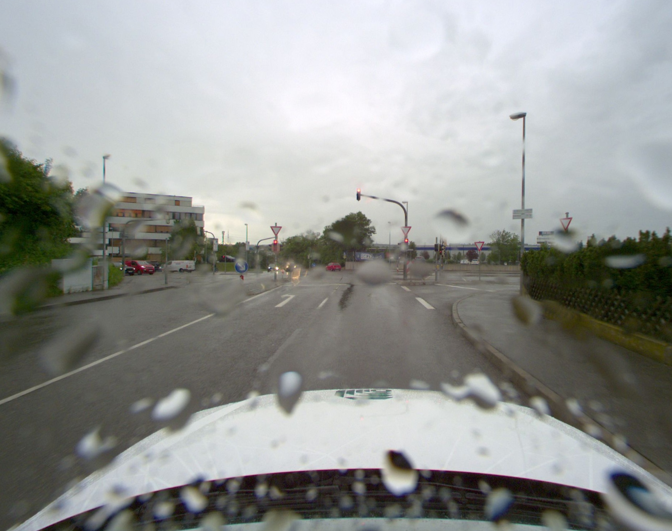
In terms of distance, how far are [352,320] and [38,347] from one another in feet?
20.2

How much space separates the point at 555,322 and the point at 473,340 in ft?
8.92

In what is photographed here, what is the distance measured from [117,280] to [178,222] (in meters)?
56.8

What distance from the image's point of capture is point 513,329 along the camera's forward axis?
667cm

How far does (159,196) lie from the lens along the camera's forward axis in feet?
263

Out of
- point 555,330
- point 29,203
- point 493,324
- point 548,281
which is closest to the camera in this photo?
point 555,330

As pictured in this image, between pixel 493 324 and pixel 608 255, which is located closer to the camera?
pixel 608 255

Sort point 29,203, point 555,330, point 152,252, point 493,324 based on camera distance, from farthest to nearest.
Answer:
point 152,252 → point 29,203 → point 493,324 → point 555,330

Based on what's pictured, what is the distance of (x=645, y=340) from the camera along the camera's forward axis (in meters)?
4.57

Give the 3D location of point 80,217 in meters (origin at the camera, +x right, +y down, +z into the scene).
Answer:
(-18.99, -3.58, 27.40)

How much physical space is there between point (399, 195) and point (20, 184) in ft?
69.0

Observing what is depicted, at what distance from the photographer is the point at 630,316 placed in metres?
5.02

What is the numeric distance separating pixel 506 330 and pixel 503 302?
5.37 meters

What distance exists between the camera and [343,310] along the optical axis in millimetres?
10495

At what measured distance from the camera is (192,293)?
52.1 ft

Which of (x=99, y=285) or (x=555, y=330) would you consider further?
(x=99, y=285)

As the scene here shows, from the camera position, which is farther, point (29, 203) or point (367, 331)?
point (29, 203)

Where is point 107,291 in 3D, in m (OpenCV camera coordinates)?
(-10.84, 1.22, 17.48)

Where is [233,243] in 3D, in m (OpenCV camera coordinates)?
(-4.64, -1.00, 16.28)

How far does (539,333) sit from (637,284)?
1725 millimetres

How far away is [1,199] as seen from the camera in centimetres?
1677

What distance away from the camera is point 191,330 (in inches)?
307

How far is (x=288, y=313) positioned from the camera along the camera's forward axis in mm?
10132
